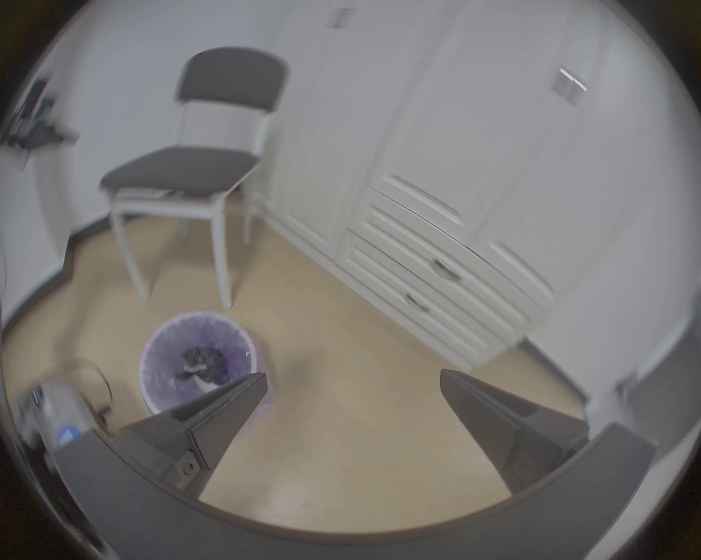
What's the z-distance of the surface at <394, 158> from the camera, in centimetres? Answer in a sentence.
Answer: The surface at <394, 158> lies at roughly 52.9 centimetres from the camera.
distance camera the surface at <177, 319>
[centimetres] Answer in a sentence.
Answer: The range from the camera to the surface at <177, 319> is 29.4 centimetres.
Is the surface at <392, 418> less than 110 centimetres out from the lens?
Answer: Yes.
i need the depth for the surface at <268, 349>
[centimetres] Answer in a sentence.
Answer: The estimated depth of the surface at <268, 349> from the camera is 55.7 centimetres.
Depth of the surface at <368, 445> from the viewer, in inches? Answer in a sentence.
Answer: From the viewpoint of this photo, the surface at <368, 445> is 17.3 inches away.
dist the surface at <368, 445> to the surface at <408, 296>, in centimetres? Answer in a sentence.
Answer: Between the surface at <368, 445> and the surface at <408, 296>, the distance is 53.5 centimetres.
